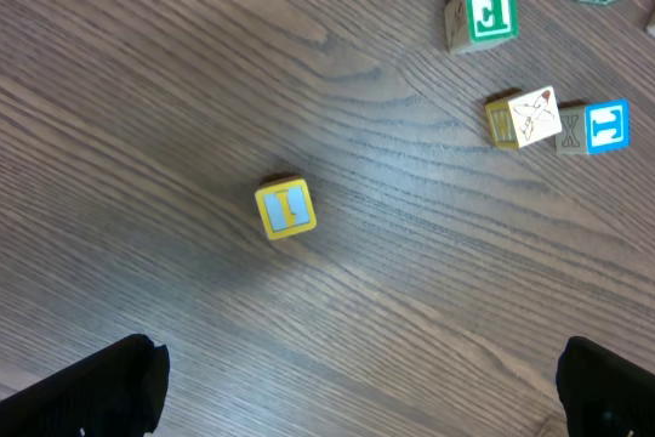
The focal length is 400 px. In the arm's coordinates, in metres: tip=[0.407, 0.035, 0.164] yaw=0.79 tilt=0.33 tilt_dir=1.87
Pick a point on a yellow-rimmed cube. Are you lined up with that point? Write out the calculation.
Yellow-rimmed cube: pixel (283, 199)
Going straight down, the gripper lands at: (305, 229)
Gap right in the image ~ -0.014 m
Gap up in the image ~ 0.023 m
Image right, in the arm's axes = (cos(yaw), sin(yaw)) = (cos(0.79), sin(0.79)) = (0.704, 0.710)
Image up, in the arm's axes = (-sin(yaw), cos(yaw)) = (-0.710, 0.704)
Move = gap right * image right + gap up * image up = -0.014 * (0.704, 0.710) + 0.023 * (-0.710, 0.704) = (-0.026, 0.006) m
New position = tip + move = (0.407, 0.035) + (-0.026, 0.006) = (0.381, 0.041) m
Length of the move = sqrt((-0.026)**2 + 0.006**2) = 0.027 m
Lined up (within 0.02 m)? 0.027 >= 0.02, so no
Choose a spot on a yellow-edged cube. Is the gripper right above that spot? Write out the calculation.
Yellow-edged cube: pixel (523, 115)
Going straight down, the gripper lands at: (305, 229)
Gap right in the image ~ 0.130 m
Gap up in the image ~ 0.074 m
Image right, in the arm's axes = (cos(yaw), sin(yaw)) = (cos(0.79), sin(0.79)) = (0.704, 0.710)
Image up, in the arm's axes = (-sin(yaw), cos(yaw)) = (-0.710, 0.704)
Move = gap right * image right + gap up * image up = 0.130 * (0.704, 0.710) + 0.074 * (-0.710, 0.704) = (0.039, 0.144) m
New position = tip + move = (0.407, 0.035) + (0.039, 0.144) = (0.446, 0.179) m
Length of the move = sqrt(0.039**2 + 0.144**2) = 0.149 m
Lined up (within 0.02 m)? 0.149 >= 0.02, so no
